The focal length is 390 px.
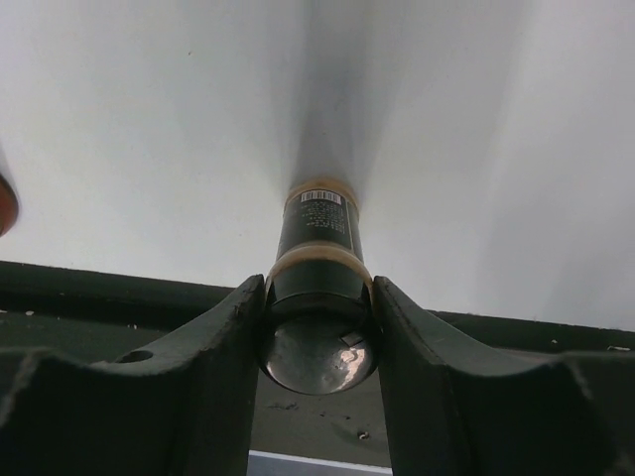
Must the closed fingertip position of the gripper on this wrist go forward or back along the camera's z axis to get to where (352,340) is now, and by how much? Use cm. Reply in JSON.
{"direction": "back", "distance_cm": 5.1}

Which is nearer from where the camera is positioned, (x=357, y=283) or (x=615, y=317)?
(x=357, y=283)

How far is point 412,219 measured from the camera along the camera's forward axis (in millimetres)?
207

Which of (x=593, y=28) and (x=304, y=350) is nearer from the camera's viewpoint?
(x=304, y=350)

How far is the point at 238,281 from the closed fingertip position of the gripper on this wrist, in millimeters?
102

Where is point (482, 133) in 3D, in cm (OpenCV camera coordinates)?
(7.6, -5.1, 18.2)

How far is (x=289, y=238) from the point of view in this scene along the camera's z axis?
14.9cm

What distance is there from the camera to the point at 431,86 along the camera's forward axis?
0.571 feet

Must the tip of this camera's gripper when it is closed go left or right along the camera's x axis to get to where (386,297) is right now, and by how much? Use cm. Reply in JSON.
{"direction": "right", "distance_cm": 2.0}

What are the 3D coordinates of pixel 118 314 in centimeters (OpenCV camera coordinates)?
(-14.0, 5.1, 26.5)

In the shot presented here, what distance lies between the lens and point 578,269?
0.21 metres

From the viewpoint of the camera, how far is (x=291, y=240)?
14.6 centimetres

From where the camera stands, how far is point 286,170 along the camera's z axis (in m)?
0.20

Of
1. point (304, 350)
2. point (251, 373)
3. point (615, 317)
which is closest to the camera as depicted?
point (251, 373)

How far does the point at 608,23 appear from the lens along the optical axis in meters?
0.16

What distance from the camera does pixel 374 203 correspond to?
8.05 inches

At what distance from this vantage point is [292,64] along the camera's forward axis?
0.578 feet

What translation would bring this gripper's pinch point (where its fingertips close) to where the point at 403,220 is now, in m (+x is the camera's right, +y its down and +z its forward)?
(0.045, -0.027, 0.058)

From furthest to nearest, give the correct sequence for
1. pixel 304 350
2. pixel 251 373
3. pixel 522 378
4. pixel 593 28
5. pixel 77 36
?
pixel 77 36 → pixel 593 28 → pixel 304 350 → pixel 251 373 → pixel 522 378

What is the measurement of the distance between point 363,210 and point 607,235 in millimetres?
128

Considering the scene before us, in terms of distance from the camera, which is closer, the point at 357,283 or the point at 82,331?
the point at 357,283

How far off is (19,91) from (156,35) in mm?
83

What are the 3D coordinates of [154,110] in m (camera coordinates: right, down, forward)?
(-0.084, -0.065, 0.193)

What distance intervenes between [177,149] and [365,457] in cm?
17.7

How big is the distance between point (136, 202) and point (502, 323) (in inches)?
9.06

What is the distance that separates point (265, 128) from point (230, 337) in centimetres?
12.9

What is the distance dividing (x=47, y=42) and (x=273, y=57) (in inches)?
4.31
